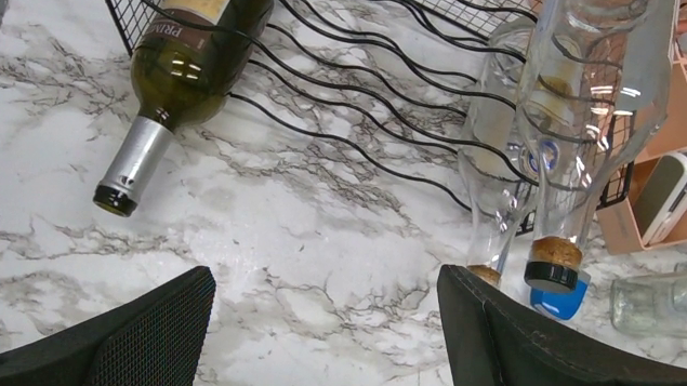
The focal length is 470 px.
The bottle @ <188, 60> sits 32.9 cm from the camera.
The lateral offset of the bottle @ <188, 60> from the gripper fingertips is 10.3 cm left.
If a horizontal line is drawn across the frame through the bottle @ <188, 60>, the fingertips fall below it.
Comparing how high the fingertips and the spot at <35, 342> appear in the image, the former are higher.
